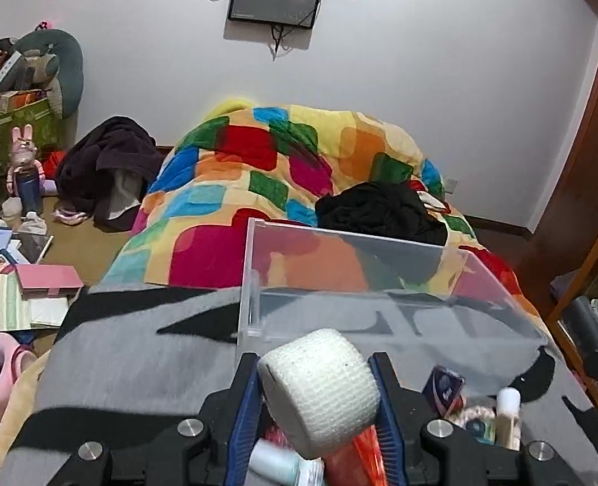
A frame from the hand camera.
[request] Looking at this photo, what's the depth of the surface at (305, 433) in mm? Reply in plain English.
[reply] Roughly 85 millimeters.
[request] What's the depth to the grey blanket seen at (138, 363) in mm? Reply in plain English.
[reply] 233 millimeters or so.
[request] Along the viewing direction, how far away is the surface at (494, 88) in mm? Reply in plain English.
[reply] It's about 1676 millimeters away.
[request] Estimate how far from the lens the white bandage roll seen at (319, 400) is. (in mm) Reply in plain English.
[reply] It's about 86 millimeters away.
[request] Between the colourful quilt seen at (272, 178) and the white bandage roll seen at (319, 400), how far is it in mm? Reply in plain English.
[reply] Around 752 millimeters.
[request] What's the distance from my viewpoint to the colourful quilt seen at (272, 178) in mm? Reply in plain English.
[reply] That's 809 millimeters.
